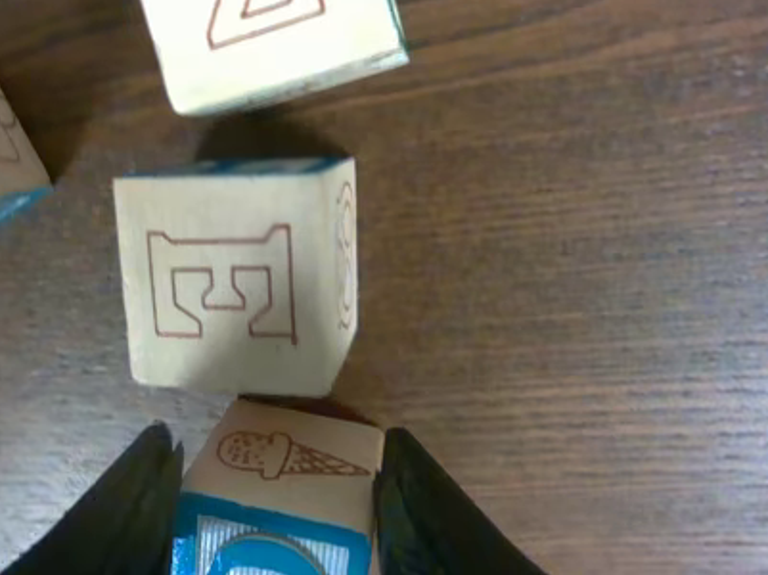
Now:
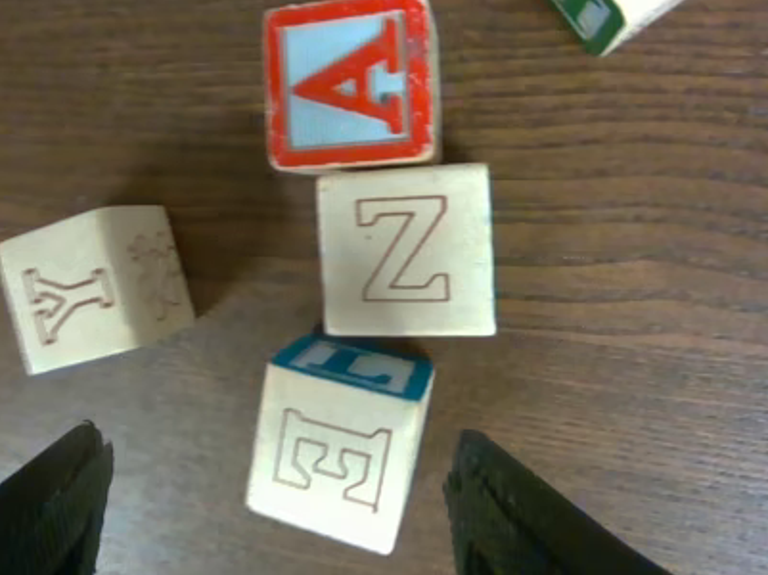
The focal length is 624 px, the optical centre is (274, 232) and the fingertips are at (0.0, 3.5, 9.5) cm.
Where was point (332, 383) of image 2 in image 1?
[199, 181]
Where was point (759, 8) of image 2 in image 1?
out of view
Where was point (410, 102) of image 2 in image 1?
out of view
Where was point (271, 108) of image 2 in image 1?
out of view
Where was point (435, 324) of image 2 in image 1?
[315, 54]
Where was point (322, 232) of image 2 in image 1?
out of view
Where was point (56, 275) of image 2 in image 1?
out of view
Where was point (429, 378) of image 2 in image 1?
[344, 167]
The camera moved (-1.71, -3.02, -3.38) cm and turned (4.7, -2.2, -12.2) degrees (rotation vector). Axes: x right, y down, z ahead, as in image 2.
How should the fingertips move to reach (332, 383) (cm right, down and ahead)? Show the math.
In image 1: (199, 181)
Lens distortion: small
With the camera's turn undone = (199, 181) rotated by (-4.7, 2.2, 12.2) degrees = (230, 220)
Shift in y = 220 - 383 = -163 px
Pixels from centre = 220 - 232 = -12 px
Depth = (focal length · move down - pixels from centre · move ahead) / shift = (624 · (-3.02) - (-12) · (-3.38)) / (-163) = (-1884.48 - 40.56) / (-163) = -1925.04 / (-163) = 11.8 cm
Right of the camera = (x - centre x) · depth / focal length = (332 - 274) · 11.8 / 624 = 1.1 cm
Down from the camera = (y - centre y) · depth / focal length = (383 - 232) · 11.8 / 624 = 2.9 cm
Offset = (right, down, depth) - fingertips = (1.1, 2.9, 11.8) - (0.0, 3.5, 9.5) = (1.1, -0.6, 2.3) cm
If I closed now, would that point be between the fingertips? no
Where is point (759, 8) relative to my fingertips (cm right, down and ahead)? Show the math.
In image 1: out of view, so can't triangulate
Depth ≈ 11.9 cm
Right of the camera ≈ 9.4 cm
Down from the camera ≈ -4.3 cm
Offset = (right, down, depth) - fingertips = (9.4, -4.3, 11.9) - (0.0, 3.5, 9.5) = (9.4, -7.8, 2.4) cm
If I closed now, would that point be between the fingertips? no
